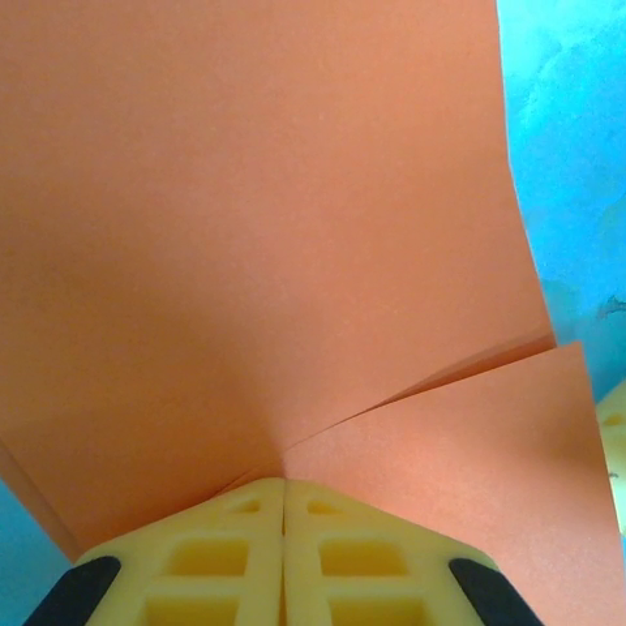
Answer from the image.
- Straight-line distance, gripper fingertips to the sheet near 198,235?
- 52 millimetres.
